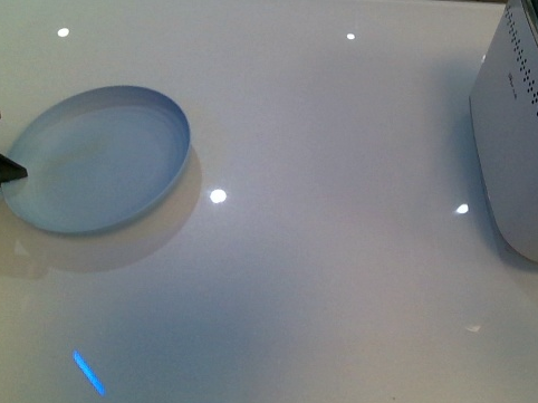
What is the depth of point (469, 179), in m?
0.491
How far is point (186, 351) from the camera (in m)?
0.379
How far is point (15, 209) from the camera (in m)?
0.442
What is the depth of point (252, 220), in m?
0.457
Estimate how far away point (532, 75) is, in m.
0.362
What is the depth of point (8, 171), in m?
0.466
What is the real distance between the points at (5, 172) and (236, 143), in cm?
24.6
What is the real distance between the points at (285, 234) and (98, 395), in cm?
52.3
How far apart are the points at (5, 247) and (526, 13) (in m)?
0.559
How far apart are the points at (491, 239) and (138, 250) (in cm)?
35.9
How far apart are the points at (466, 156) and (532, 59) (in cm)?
15.3
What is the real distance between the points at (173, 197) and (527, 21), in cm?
37.6
